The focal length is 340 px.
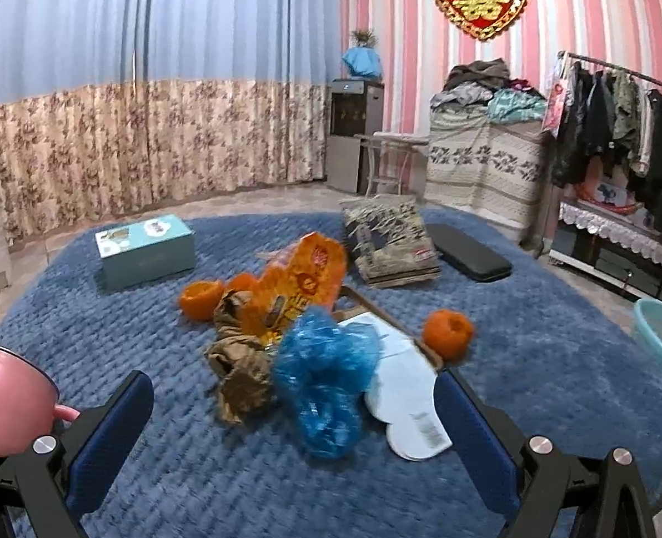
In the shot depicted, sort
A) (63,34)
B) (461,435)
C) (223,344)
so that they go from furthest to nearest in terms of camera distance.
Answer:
1. (63,34)
2. (223,344)
3. (461,435)

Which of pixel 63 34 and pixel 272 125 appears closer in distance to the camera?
pixel 63 34

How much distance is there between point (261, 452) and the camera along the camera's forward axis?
18.2 centimetres

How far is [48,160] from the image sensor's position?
1537 mm

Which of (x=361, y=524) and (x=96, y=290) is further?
(x=96, y=290)

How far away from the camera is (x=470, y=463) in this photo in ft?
0.265

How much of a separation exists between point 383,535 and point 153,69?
8.518ft

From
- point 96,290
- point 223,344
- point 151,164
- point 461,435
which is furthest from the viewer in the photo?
point 151,164

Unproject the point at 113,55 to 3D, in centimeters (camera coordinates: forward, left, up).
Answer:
(157.9, 136.2, 142.4)

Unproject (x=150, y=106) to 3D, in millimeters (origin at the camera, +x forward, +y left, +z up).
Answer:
(1946, 1217, 1149)

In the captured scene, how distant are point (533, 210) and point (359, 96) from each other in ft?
5.588

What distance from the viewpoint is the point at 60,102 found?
4.748ft

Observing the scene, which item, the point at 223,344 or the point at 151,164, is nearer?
the point at 223,344

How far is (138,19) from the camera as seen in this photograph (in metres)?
1.576

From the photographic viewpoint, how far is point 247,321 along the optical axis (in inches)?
10.15

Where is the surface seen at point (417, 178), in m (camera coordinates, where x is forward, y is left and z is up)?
(2.674, -0.718, 0.733)

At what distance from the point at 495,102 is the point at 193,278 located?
2.167m

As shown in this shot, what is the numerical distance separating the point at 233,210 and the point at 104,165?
97.9 cm

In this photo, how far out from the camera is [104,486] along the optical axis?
59 mm

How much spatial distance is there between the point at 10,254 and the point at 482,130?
309.1cm

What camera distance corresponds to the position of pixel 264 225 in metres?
0.496

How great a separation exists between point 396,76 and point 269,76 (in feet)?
3.660

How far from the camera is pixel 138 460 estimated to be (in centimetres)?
16.0
